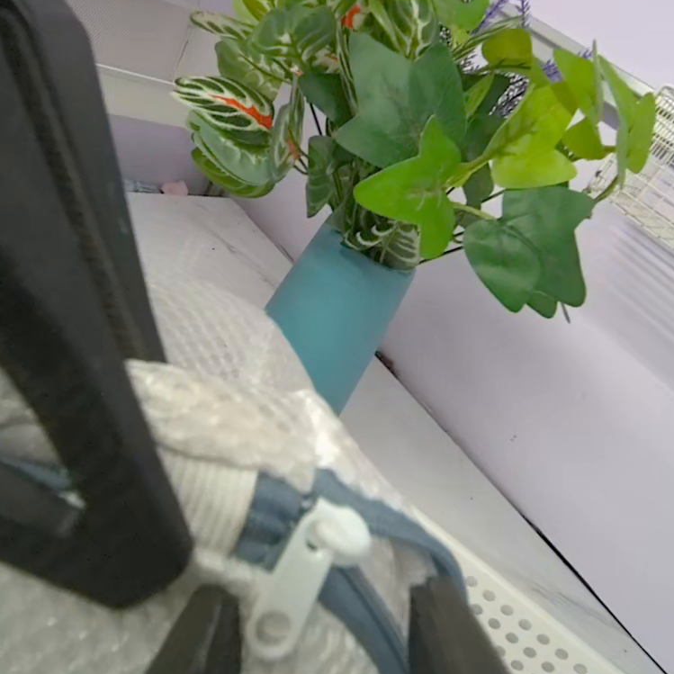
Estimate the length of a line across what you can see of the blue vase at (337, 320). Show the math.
True size ≈ 8.0 cm
Endpoints: (279, 287), (379, 343)
Size in pixels = √((379 − 279)² + (343 − 287)²) = 115 px
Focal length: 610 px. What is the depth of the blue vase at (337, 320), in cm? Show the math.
Distance from the camera = focal length × true size / size in pixels = 610 × 8.0 / 115 = 42.4 cm
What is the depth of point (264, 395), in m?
0.099
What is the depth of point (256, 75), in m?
0.347
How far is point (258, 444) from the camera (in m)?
0.093
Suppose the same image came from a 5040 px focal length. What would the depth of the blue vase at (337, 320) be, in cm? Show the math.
Distance from the camera = focal length × true size / size in pixels = 5040 × 8.0 / 115 = 350.6 cm
